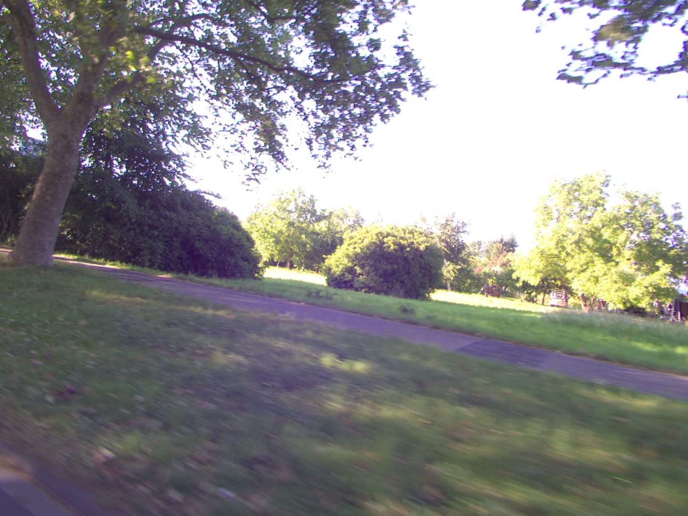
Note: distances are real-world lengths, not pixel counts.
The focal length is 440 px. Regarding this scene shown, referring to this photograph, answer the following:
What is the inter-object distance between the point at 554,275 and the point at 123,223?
143 ft

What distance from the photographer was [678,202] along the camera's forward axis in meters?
39.4

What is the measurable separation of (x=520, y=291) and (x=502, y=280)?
2.53 metres

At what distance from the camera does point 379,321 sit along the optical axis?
1056 centimetres

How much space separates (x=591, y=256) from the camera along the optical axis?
126 feet

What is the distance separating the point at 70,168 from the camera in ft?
37.8

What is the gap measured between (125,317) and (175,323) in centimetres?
87

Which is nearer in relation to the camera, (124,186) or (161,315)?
(161,315)

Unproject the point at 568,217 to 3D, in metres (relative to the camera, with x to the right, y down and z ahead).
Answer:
(21.13, -3.66, 41.23)

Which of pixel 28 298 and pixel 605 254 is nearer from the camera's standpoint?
pixel 28 298

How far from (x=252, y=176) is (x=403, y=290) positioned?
2137 centimetres

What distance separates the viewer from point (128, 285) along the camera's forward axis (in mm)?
10877

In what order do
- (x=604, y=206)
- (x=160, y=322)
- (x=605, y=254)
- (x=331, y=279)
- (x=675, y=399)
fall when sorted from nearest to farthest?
1. (x=675, y=399)
2. (x=160, y=322)
3. (x=331, y=279)
4. (x=605, y=254)
5. (x=604, y=206)

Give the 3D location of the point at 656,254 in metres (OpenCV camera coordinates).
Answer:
(26.74, -0.31, 37.43)

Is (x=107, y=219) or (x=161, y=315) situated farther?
(x=107, y=219)

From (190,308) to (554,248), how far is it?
41152 mm

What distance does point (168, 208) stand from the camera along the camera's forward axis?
2565cm

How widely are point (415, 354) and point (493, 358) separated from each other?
3.97ft

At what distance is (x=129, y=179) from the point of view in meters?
27.9

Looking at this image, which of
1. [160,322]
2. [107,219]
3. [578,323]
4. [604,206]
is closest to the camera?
[160,322]

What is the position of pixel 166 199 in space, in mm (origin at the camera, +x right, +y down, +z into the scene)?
(-10273, -3257, 25266)

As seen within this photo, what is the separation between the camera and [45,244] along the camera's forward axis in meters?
11.4

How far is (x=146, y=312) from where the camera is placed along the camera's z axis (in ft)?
25.0
